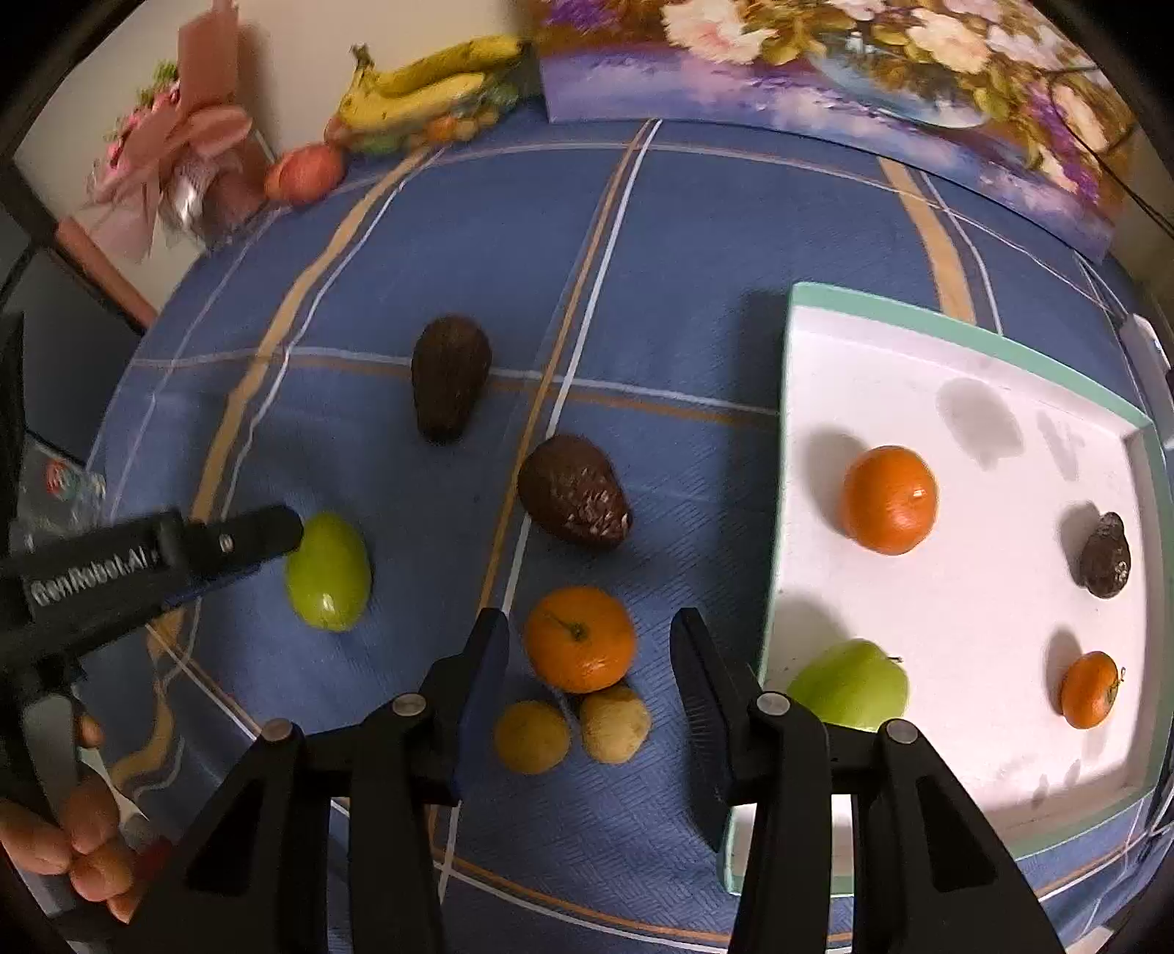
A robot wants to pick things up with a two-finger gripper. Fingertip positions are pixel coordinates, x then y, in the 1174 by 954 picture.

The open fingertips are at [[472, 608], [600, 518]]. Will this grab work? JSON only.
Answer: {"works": false, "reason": "misses"}

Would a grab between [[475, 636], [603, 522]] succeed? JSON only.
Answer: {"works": false, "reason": "slips"}

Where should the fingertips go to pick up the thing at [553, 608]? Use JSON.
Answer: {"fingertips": [[533, 712], [674, 621]]}

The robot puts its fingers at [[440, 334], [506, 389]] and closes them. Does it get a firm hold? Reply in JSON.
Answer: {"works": true}

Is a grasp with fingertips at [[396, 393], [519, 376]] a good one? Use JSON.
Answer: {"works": true}

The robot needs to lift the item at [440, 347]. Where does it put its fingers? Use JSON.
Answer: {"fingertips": [[406, 377], [500, 392]]}

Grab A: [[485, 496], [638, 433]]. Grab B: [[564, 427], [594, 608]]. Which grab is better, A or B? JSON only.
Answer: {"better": "A", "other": "blocked"}

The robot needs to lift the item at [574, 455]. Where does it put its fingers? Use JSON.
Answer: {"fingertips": [[511, 542], [642, 465]]}

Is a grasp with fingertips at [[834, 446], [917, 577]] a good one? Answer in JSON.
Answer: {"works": true}

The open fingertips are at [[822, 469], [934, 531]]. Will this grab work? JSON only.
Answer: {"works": true}

